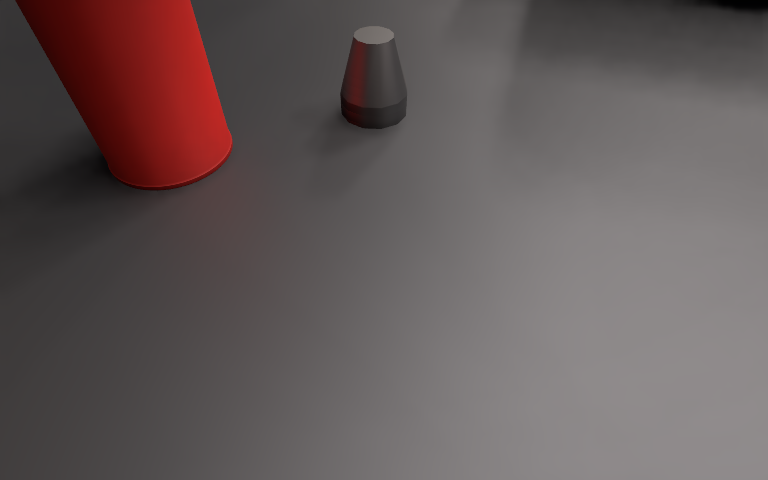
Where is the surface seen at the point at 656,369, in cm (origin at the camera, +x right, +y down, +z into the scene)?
(10.9, 5.2, 17.9)

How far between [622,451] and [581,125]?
204 millimetres

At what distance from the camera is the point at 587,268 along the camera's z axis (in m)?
0.213

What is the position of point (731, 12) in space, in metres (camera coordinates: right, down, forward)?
(0.320, -0.210, 0.413)

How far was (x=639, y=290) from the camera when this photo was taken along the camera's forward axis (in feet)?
0.671

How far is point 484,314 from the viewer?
0.195 meters

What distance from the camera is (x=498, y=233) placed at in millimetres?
227

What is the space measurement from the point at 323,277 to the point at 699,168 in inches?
8.98

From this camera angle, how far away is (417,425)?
16.3 cm

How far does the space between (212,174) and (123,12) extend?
92 millimetres

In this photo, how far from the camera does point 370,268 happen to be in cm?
21.1

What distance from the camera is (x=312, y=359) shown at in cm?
18.0

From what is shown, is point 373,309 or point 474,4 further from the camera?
point 474,4

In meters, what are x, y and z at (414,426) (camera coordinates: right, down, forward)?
(0.011, 0.068, 0.163)

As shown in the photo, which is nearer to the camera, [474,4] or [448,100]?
[448,100]

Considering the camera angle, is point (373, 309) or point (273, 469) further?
point (373, 309)

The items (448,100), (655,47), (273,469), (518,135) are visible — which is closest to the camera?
(273,469)

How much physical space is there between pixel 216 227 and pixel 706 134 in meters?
0.302

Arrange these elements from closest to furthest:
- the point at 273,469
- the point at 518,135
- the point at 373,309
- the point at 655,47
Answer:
1. the point at 273,469
2. the point at 373,309
3. the point at 518,135
4. the point at 655,47

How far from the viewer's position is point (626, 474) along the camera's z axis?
0.503ft

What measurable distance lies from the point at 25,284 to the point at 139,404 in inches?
3.51

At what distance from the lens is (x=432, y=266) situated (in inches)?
8.35

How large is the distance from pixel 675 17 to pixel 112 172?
47.1cm
